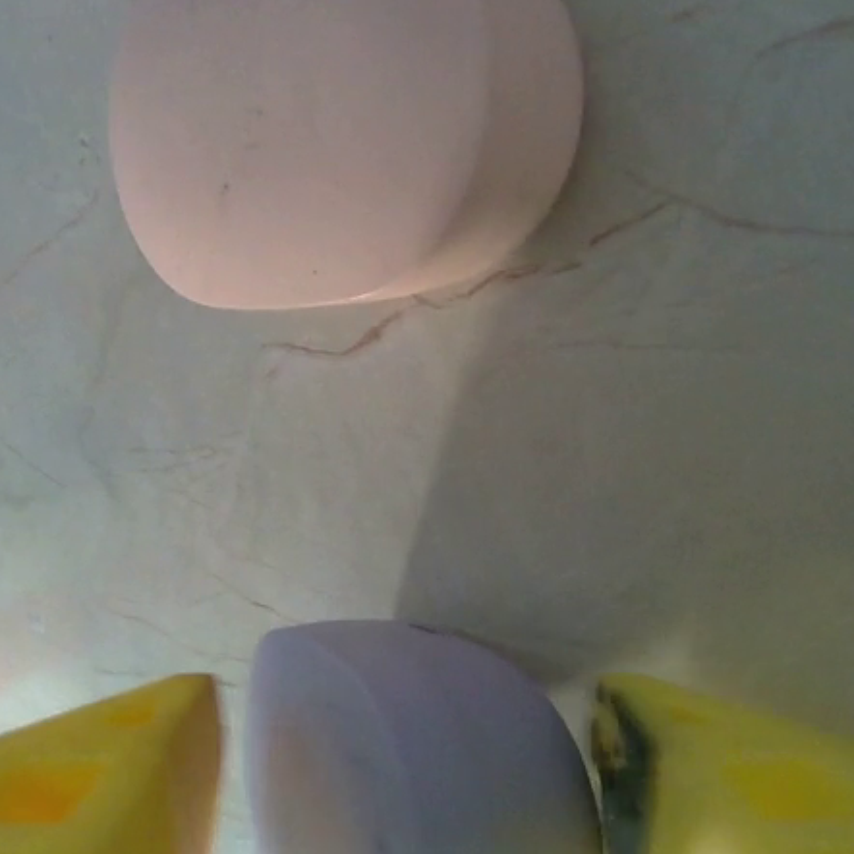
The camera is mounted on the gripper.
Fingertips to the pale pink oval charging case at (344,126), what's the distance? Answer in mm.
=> ~67 mm
